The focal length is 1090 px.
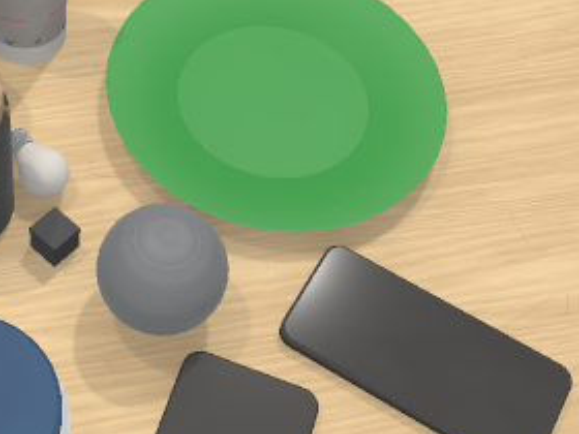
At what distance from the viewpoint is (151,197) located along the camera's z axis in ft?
1.998

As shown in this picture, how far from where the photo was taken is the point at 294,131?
0.646 metres

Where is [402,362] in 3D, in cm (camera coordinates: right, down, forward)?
(5.6, 7.4, 57.5)

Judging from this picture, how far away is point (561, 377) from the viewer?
1.928 feet

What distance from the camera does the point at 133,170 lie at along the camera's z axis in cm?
61.6

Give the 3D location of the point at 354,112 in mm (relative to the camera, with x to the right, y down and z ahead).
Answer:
(37, -62, 661)

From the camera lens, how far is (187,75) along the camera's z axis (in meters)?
0.654

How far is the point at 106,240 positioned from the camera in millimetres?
533

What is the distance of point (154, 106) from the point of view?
0.630 meters

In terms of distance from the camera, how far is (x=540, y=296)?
0.621 meters

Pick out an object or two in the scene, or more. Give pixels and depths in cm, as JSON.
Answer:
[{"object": "ball", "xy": [162, 269], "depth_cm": 51.5}, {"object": "plate", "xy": [276, 96], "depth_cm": 65.7}]
